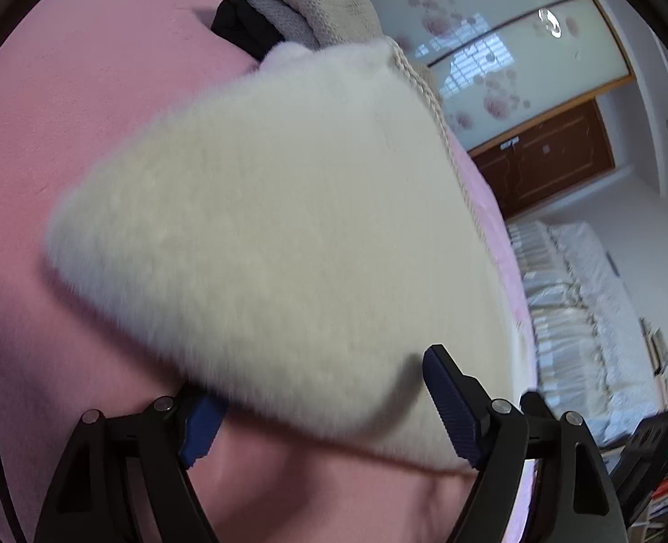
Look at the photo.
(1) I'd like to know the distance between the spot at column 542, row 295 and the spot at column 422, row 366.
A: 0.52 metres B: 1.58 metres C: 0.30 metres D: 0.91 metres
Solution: B
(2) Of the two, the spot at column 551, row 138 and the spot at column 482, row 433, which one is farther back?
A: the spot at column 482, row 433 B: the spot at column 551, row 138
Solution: B
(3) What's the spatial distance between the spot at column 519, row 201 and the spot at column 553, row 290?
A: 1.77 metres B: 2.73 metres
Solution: A
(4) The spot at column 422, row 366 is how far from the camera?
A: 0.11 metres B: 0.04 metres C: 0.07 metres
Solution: A
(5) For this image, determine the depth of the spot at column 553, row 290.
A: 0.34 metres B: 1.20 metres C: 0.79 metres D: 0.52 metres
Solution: B
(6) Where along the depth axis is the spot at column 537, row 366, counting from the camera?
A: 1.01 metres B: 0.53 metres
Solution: A
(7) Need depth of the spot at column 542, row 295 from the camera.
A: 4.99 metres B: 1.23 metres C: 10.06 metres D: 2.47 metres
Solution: B
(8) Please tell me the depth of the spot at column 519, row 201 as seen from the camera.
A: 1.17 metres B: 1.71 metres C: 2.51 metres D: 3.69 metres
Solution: C
